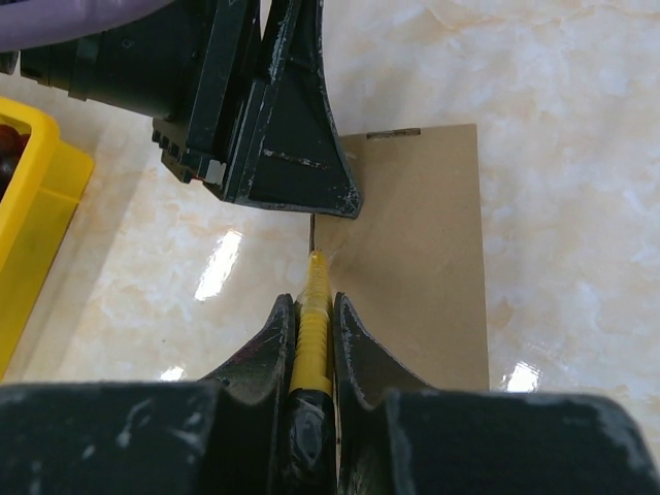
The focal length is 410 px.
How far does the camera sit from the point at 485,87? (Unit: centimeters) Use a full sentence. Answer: The point at 485,87 has a depth from the camera of 27.4 cm.
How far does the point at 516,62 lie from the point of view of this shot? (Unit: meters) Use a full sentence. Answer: From the lens, the point at 516,62 is about 0.272 m away.
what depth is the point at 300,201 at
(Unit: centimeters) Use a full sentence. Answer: Measured from the camera, the point at 300,201 is 19.9 cm away.
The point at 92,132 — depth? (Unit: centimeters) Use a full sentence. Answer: From the lens, the point at 92,132 is about 33.5 cm away.
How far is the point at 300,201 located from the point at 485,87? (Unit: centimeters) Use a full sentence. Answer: From the point at 300,201 to the point at 485,87 it is 16.7 cm.
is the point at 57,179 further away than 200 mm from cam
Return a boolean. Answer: True
